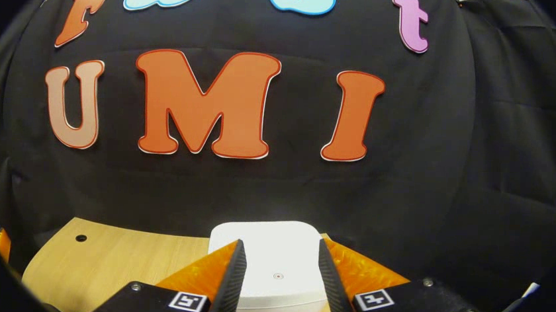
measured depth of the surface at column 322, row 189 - 63 cm
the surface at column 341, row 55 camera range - 48 cm
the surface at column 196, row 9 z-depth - 36 cm
